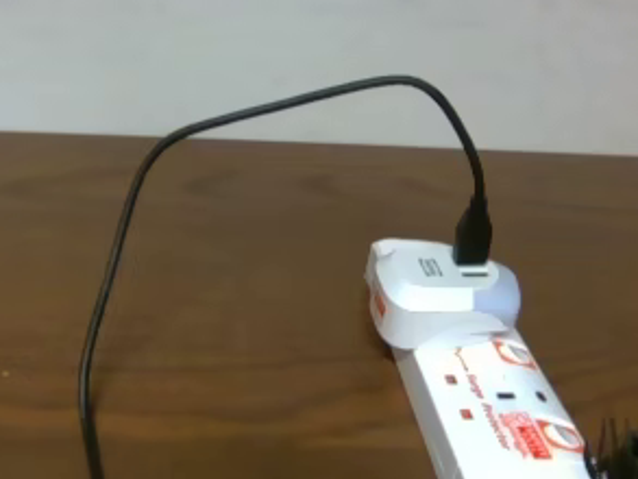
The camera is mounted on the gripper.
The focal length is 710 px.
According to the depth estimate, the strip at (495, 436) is 296 mm from the camera.
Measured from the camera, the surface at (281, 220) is 493 mm away.
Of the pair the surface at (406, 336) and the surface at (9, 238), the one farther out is the surface at (9, 238).
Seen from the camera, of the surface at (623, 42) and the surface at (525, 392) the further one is the surface at (623, 42).
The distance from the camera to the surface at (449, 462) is 296 mm.
